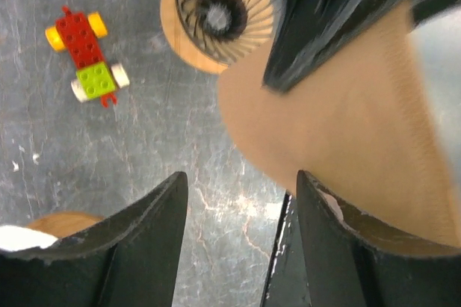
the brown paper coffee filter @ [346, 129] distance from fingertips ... 2.2 inches
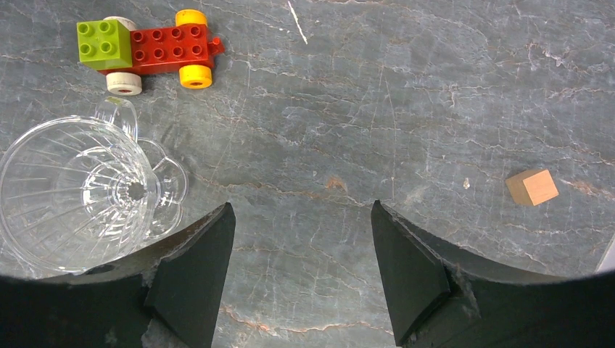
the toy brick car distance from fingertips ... 8.4 inches
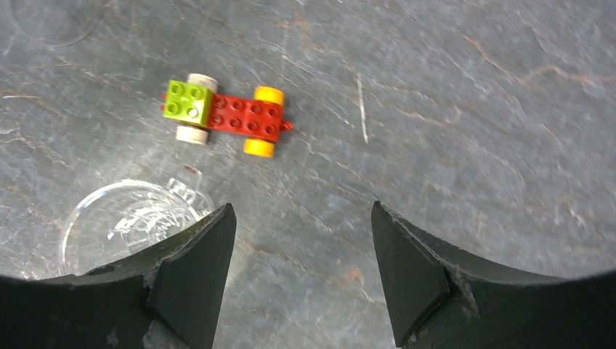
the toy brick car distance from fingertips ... 6.5 inches
